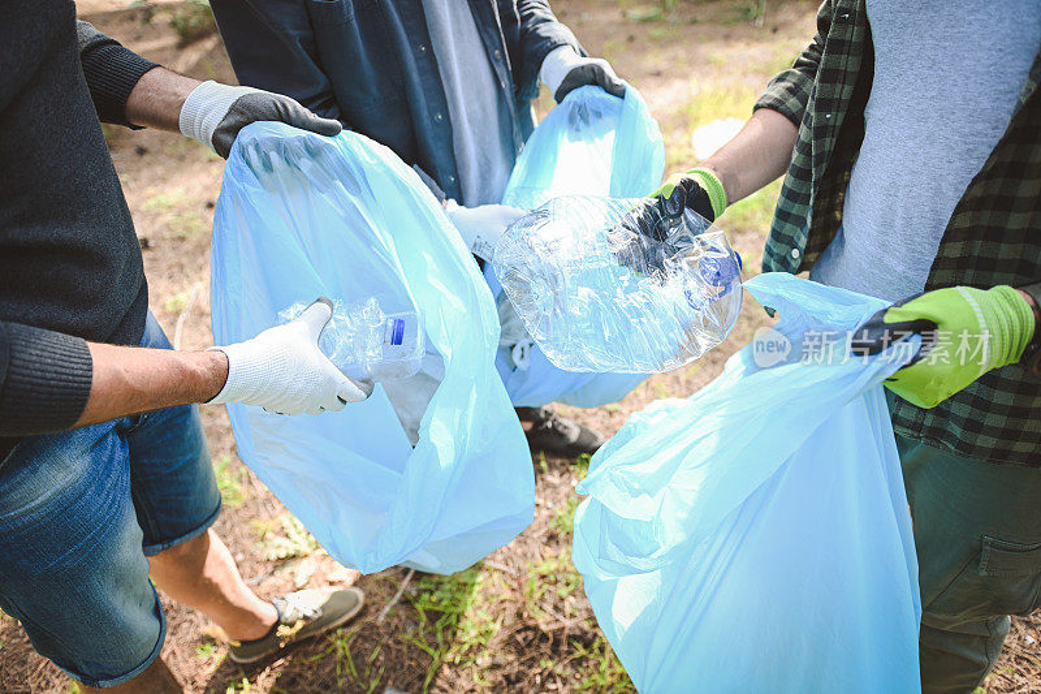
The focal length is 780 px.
**Question:** camera to the green rubber glove at (x=951, y=339) distance pls
**Answer:** Depth: 74.5 cm.

**Question:** camera to point (x=42, y=26) distance pls
**Answer:** Depth: 79.4 cm.

**Question:** camera to the white work glove at (x=289, y=369) distance pls
**Answer:** Depth: 90.9 cm.

**Question:** camera to point (x=1016, y=261) distance pls
**Answer:** Depth: 83.3 cm.

**Question:** camera to the grey sneaker at (x=301, y=620) distance pls
**Answer:** Depth: 135.4 cm.

**Question:** camera to the black work glove at (x=240, y=111) distance pls
**Answer:** Depth: 97.3 cm.

**Question:** How far does the black work glove at (x=240, y=111) sit from point (x=863, y=26)?
**Answer:** Around 76.6 cm.

**Question:** Roughly how far is the white work glove at (x=289, y=369) from the grey sneaker at (x=301, y=620) in the actual scene?
**Answer:** 64.4 cm or so.

